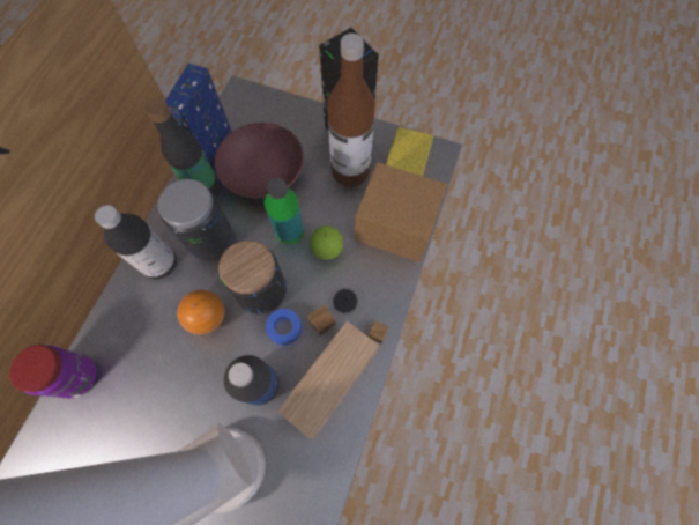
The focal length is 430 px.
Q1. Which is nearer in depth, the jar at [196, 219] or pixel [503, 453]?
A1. jar at [196, 219]

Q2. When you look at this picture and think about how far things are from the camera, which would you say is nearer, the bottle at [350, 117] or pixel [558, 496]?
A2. bottle at [350, 117]

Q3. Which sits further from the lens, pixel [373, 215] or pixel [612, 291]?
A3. pixel [612, 291]

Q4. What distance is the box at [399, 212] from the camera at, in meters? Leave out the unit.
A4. 0.710

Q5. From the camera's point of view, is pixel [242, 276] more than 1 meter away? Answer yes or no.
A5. No.

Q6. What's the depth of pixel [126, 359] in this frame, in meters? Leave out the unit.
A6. 0.717

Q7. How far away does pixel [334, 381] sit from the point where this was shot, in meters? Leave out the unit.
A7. 0.632

